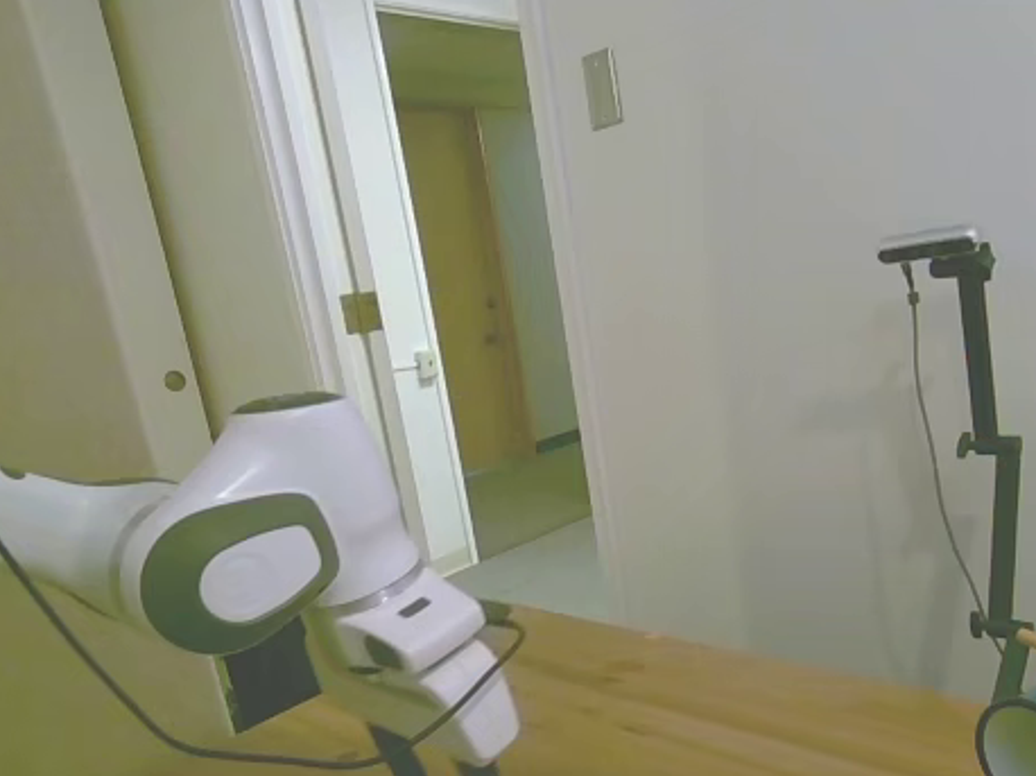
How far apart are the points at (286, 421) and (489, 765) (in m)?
0.277
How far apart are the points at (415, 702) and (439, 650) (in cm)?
6.8
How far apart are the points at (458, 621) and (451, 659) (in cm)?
2.5
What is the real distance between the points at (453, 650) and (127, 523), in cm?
20.4
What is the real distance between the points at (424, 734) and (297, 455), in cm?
21.4
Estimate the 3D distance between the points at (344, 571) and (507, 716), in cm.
14.2
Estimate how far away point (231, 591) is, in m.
0.495
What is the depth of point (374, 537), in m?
0.573
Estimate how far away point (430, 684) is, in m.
0.563
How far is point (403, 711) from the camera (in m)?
0.624
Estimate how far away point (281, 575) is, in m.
0.513
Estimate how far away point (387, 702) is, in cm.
63.5
